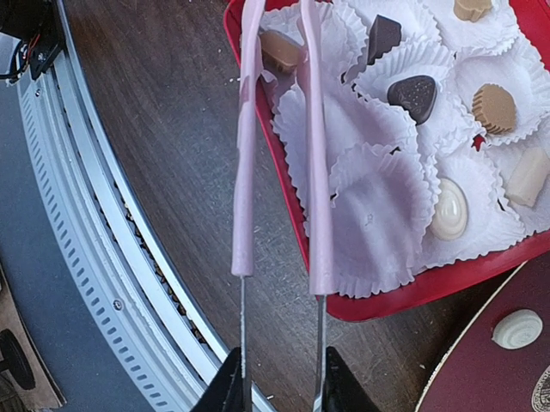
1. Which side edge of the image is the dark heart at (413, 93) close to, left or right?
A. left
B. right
B
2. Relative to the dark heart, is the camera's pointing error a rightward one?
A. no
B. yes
A
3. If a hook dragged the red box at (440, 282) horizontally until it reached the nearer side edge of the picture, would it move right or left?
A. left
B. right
B
